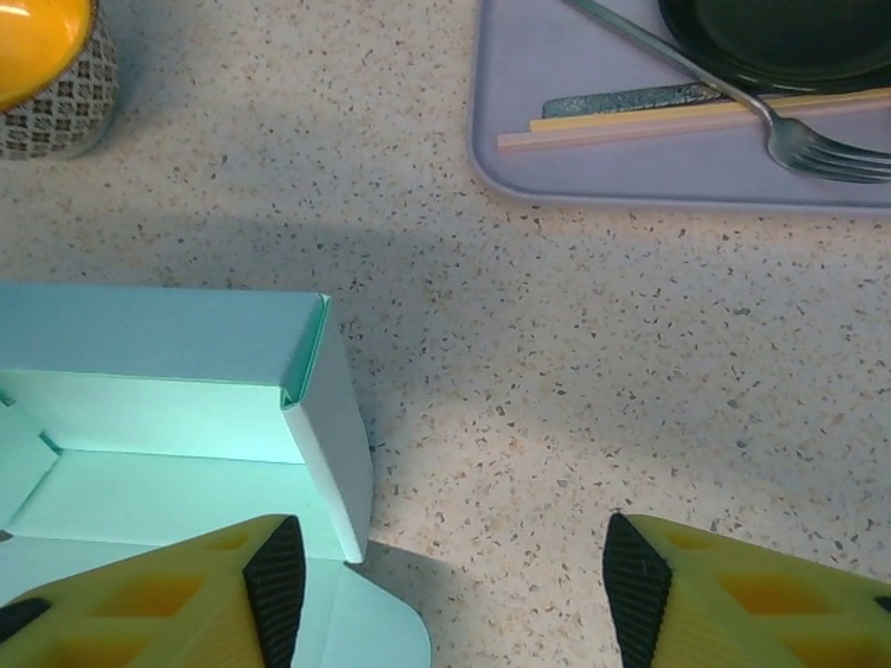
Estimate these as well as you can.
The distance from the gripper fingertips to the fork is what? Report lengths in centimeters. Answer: That's about 27.6 cm.
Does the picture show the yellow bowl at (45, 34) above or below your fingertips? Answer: In the picture, the yellow bowl at (45, 34) is above the fingertips.
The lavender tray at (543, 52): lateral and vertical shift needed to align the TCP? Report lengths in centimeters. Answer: It needs 5.1 cm right and 8.2 cm up.
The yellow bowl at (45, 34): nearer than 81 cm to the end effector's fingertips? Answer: Yes.
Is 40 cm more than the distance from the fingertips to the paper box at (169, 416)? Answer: Yes.
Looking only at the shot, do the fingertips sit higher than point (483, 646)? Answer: Yes.
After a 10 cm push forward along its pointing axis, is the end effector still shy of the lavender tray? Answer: Yes.
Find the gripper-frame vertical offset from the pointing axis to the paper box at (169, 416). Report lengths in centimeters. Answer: The gripper should go 4.6 cm down.
